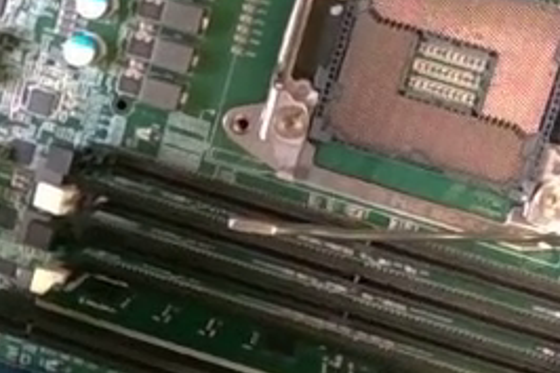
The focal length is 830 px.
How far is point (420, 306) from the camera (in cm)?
21.8
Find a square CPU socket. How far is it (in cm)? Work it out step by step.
Pixel: (447, 70)
Edge pixels: (338, 43), (559, 105)
Size in the image = sqrt((559 - 338)**2 + (105 - 43)**2) = 230 px
Real size ~ 5.9 cm
Distance = focal length * real size / size in the image = 830 * 5.9 / 230 = 21.3 cm
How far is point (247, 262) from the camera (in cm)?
22.3
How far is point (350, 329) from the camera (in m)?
0.223
